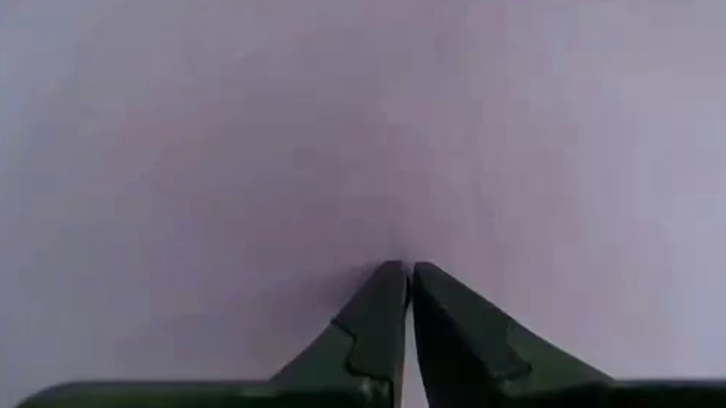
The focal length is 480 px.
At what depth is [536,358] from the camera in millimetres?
63

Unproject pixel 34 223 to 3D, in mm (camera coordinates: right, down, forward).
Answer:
(-65, 4, 95)

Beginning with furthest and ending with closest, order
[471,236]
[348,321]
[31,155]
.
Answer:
[471,236] > [31,155] > [348,321]

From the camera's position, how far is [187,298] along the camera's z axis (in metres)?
0.104

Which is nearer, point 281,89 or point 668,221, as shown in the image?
point 281,89

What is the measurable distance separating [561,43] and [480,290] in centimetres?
6.6

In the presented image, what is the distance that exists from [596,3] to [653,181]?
0.051 metres

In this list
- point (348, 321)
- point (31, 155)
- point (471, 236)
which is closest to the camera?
point (348, 321)

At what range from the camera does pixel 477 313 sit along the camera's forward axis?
0.077 meters

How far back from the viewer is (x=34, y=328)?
96 millimetres

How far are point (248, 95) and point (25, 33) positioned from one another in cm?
4.3

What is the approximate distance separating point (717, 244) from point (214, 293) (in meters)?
0.141

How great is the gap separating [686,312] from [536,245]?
56 mm

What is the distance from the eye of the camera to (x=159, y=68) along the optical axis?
0.322 ft

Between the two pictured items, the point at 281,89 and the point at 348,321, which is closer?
the point at 348,321

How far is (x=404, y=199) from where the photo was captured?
11.4 centimetres

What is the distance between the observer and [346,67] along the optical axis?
0.355 feet

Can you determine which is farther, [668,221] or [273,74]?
[668,221]

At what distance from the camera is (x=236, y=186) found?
0.105 meters

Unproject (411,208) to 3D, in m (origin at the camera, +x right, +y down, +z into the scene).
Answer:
(0.012, 0.001, 0.115)

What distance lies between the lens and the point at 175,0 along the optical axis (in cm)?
9.8

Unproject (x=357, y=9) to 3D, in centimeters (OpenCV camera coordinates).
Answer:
(-0.1, -4.4, 10.8)

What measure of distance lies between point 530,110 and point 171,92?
0.085 meters
